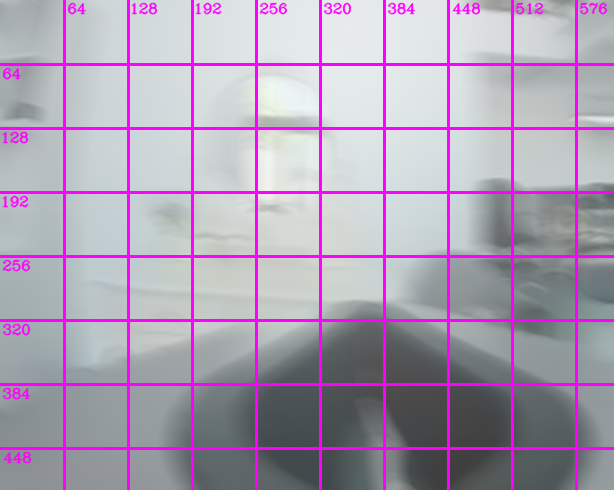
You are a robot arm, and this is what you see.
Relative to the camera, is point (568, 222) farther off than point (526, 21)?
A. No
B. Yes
B. Yes
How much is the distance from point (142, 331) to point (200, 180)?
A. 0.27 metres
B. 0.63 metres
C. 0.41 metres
B. 0.63 metres
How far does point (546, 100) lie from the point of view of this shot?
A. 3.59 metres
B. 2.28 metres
A. 3.59 metres
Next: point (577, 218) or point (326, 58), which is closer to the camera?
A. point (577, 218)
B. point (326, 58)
B. point (326, 58)
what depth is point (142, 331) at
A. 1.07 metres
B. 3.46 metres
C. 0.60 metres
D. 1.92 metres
A. 1.07 metres
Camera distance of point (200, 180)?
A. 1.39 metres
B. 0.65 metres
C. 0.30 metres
A. 1.39 metres
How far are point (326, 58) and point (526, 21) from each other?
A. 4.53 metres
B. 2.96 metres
B. 2.96 metres
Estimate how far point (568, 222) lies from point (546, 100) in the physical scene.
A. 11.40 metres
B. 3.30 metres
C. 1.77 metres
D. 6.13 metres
C. 1.77 metres
